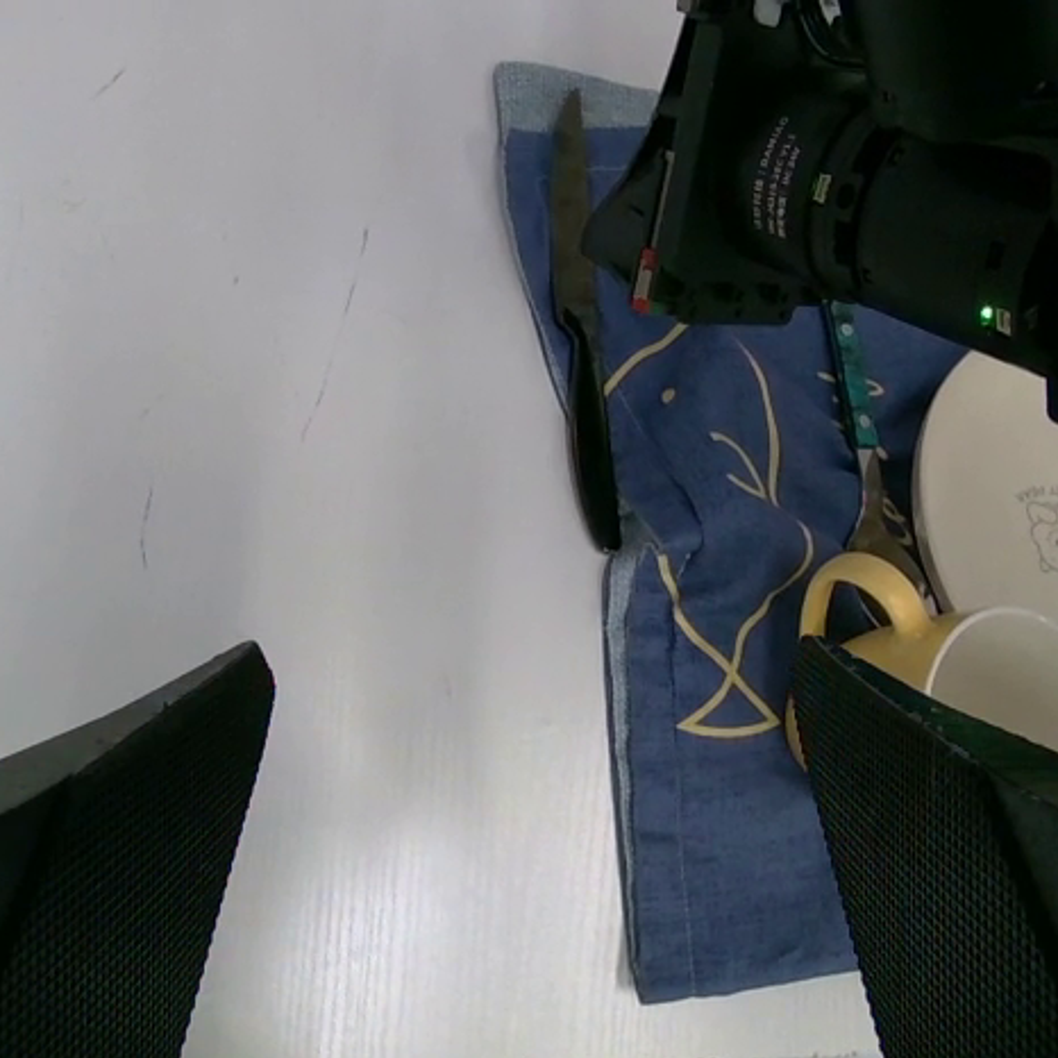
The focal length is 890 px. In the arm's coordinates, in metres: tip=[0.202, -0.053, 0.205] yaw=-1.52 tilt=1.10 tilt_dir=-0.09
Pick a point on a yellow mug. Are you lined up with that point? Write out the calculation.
Yellow mug: pixel (1009, 668)
Spot straight below the gripper: (399, 701)
Error right in the picture ≈ 0.212 m
Error up in the picture ≈ 0.009 m
Picture right, in the arm's axes = (cos(yaw), sin(yaw)) = (cos(-1.52), sin(-1.52)) = (0.051, -0.999)
Picture up, in the arm's axes = (-sin(yaw), cos(yaw)) = (0.999, 0.051)
Move = error right * picture right + error up * picture up = 0.212 * (0.051, -0.999) + 0.009 * (0.999, 0.051) = (0.020, -0.211) m
New position = tip + move = (0.202, -0.053) + (0.020, -0.211) = (0.222, -0.264) m
Distance to move = sqrt(0.020^2 + (-0.211)^2) = 0.212 m
Lined up (within 0.02 m)? 0.212 >= 0.02, so no
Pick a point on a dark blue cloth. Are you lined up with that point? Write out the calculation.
Dark blue cloth: pixel (736, 464)
Spot straight below the gripper: (399, 701)
Error right in the picture ≈ 0.127 m
Error up in the picture ≈ 0.092 m
Picture right, in the arm's axes = (cos(yaw), sin(yaw)) = (cos(-1.52), sin(-1.52)) = (0.051, -0.999)
Picture up, in the arm's axes = (-sin(yaw), cos(yaw)) = (0.999, 0.051)
Move = error right * picture right + error up * picture up = 0.127 * (0.051, -0.999) + 0.092 * (0.999, 0.051) = (0.098, -0.122) m
New position = tip + move = (0.202, -0.053) + (0.098, -0.122) = (0.300, -0.175) m
Distance to move = sqrt(0.098^2 + (-0.122)^2) = 0.156 m
Lined up (within 0.02 m)? 0.156 >= 0.02, so no
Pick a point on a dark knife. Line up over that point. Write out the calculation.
Dark knife: pixel (573, 282)
Spot straight below the gripper: (399, 701)
Error right in the picture ≈ 0.068 m
Error up in the picture ≈ 0.174 m
Picture right, in the arm's axes = (cos(yaw), sin(yaw)) = (cos(-1.52), sin(-1.52)) = (0.051, -0.999)
Picture up, in the arm's axes = (-sin(yaw), cos(yaw)) = (0.999, 0.051)
Move = error right * picture right + error up * picture up = 0.068 * (0.051, -0.999) + 0.174 * (0.999, 0.051) = (0.177, -0.059) m
New position = tip + move = (0.202, -0.053) + (0.177, -0.059) = (0.379, -0.112) m
Distance to move = sqrt(0.177^2 + (-0.059)^2) = 0.187 m
Lined up to begin with (within 0.02 m)? 0.187 >= 0.02, so no
